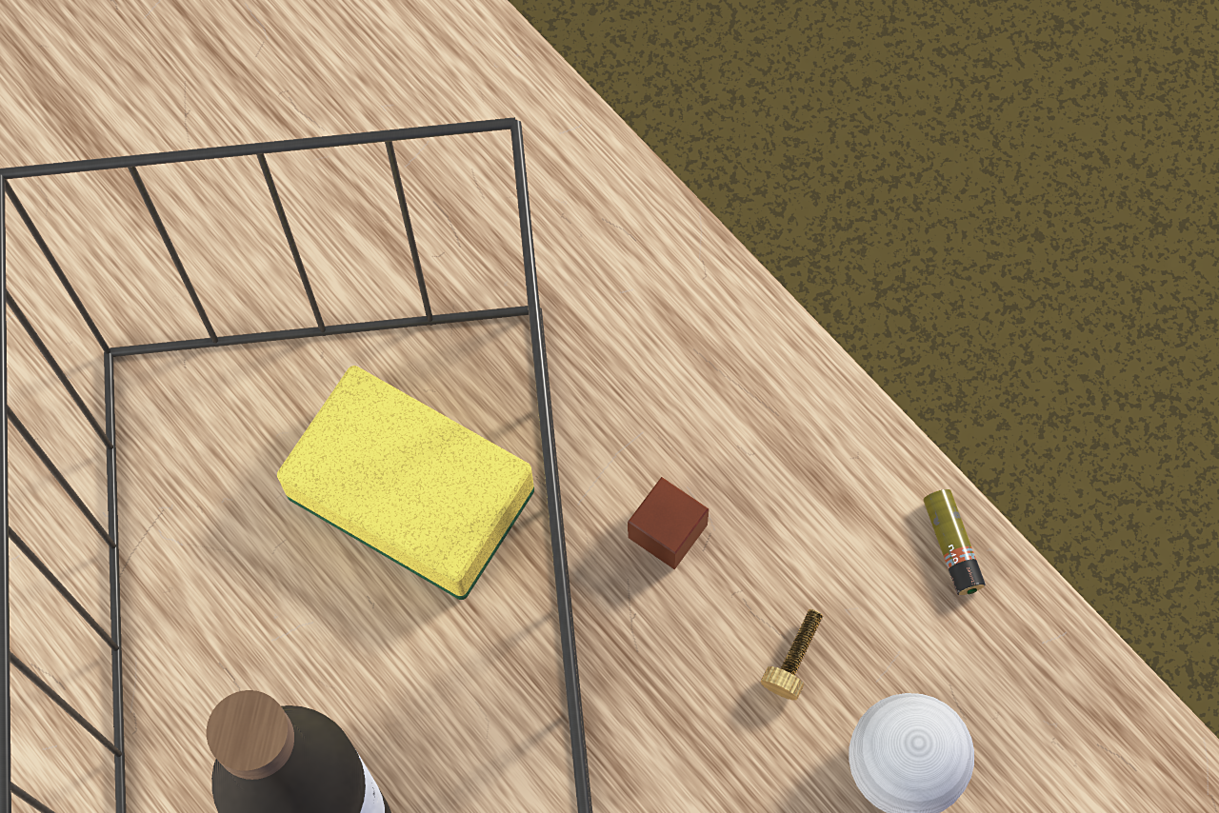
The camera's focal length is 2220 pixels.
Query: How wide is the sponge near (407, 482) from the gripper's point of view?
Result: Approximately 7.1 cm.
Query: Can you estimate how far the sponge near (407, 482) is from the bottle near (285, 761)?
Result: Approximately 24.8 cm.
Query: Report the longest visible dimension of the sponge near (407, 482).
Result: Approximately 10.7 cm.
